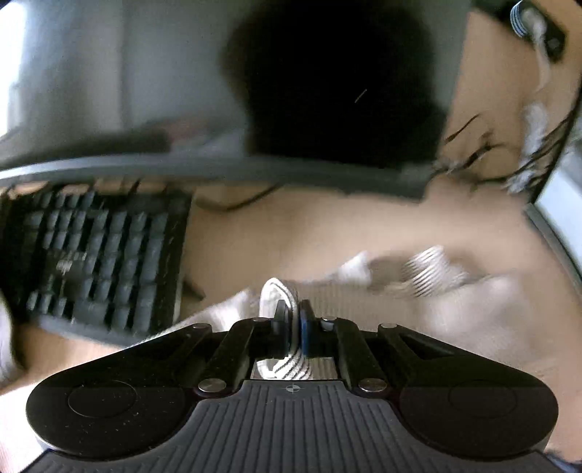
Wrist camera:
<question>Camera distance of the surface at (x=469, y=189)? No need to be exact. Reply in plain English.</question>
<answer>Estimated at 15 in.</answer>
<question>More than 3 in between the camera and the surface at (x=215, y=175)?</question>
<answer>Yes.</answer>
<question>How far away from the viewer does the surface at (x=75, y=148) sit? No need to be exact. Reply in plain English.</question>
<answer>Looks like 7 in.</answer>
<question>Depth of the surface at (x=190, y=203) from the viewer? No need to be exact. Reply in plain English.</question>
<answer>About 8 in from the camera.</answer>
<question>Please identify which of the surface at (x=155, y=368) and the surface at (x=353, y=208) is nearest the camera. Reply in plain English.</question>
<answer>The surface at (x=155, y=368) is closer.</answer>
